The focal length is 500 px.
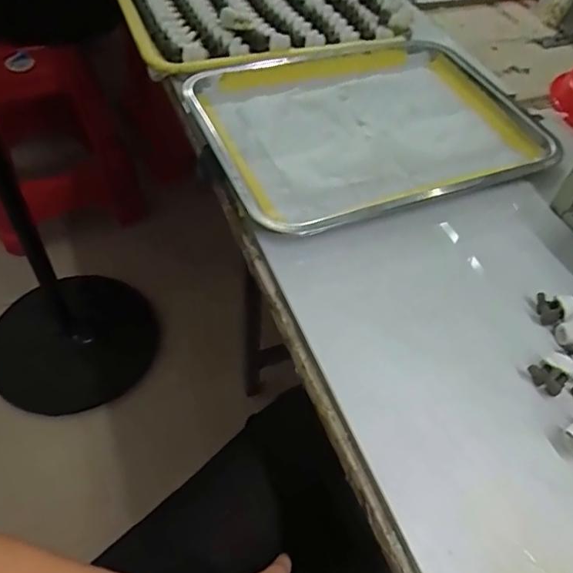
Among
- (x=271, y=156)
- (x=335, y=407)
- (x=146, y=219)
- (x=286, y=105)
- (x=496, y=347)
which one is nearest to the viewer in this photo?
(x=335, y=407)

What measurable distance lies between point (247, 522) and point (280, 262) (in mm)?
258

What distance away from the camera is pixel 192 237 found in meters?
1.840

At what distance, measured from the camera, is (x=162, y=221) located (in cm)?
176.0

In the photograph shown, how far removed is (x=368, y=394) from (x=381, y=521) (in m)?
0.085

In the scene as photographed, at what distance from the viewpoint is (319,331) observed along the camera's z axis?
14.82 inches

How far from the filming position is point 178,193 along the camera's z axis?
1704mm

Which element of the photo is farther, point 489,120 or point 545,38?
point 545,38

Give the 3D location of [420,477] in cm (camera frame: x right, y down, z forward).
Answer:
(8.8, 12.6, 32.4)

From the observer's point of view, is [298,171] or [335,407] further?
[298,171]

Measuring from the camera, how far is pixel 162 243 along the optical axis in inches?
71.81

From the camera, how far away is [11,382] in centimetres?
126.1

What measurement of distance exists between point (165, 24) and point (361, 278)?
434mm

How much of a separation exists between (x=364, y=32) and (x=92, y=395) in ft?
3.392

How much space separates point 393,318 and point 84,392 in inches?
42.36

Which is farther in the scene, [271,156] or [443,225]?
[271,156]

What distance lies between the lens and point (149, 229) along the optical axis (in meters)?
1.772

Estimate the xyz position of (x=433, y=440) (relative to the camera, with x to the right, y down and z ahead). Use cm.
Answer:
(10.2, 10.7, 34.2)

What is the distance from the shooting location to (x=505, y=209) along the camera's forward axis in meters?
0.477

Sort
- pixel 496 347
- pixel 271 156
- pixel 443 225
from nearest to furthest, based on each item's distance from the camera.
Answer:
1. pixel 496 347
2. pixel 443 225
3. pixel 271 156

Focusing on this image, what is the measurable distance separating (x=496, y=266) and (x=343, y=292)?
5.57 inches

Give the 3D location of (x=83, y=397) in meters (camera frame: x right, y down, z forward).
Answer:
(-0.505, 0.276, 1.248)

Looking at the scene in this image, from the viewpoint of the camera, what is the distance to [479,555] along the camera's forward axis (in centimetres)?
29.1
